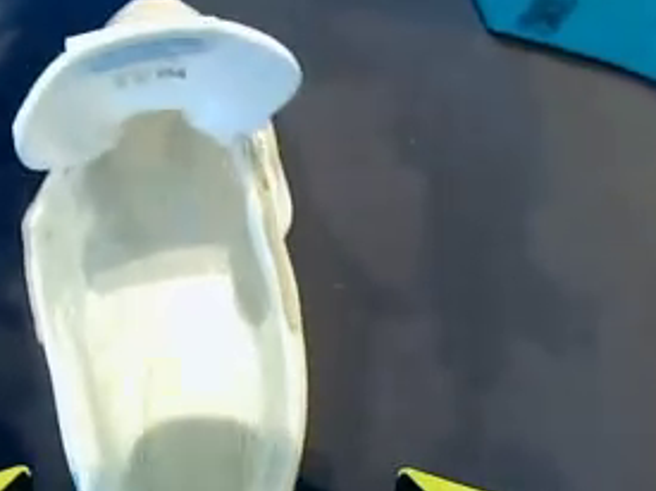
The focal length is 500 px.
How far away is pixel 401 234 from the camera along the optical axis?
0.952ft

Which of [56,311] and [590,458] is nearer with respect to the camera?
[56,311]

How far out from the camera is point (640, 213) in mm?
353

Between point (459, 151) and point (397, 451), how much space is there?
0.624 ft

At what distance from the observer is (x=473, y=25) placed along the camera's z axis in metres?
0.376

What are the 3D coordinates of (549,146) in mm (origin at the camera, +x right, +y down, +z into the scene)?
(169, -75, 347)

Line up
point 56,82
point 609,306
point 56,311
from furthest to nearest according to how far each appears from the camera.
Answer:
1. point 609,306
2. point 56,311
3. point 56,82

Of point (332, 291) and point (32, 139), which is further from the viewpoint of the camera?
point (332, 291)

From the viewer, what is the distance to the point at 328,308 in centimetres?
26.5

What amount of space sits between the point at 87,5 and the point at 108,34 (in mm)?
270

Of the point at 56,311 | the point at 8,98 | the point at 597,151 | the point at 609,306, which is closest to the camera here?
the point at 56,311

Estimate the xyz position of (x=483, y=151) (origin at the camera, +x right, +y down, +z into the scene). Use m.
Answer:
(0.107, -0.064, 0.328)

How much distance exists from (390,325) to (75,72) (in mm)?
208

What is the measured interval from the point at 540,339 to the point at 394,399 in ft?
0.347

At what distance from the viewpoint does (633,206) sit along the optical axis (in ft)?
1.159

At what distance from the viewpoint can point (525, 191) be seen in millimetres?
325

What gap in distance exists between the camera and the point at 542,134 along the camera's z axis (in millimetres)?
349

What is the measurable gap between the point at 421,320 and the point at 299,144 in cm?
12.3

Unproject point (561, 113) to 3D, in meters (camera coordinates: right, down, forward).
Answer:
(0.191, -0.107, 0.365)

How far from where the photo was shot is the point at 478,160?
324 millimetres

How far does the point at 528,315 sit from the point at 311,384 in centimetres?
14.4

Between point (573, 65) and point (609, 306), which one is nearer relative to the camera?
point (609, 306)

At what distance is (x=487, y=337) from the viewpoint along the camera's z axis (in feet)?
0.924
